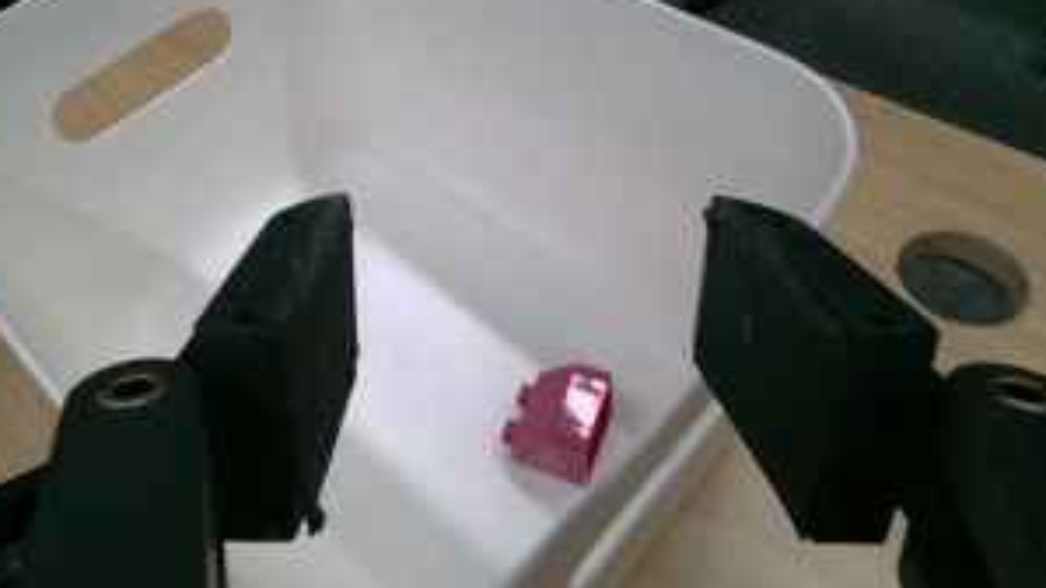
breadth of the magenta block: 3.2 cm
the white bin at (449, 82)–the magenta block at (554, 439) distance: 15.0 cm
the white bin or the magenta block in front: the magenta block
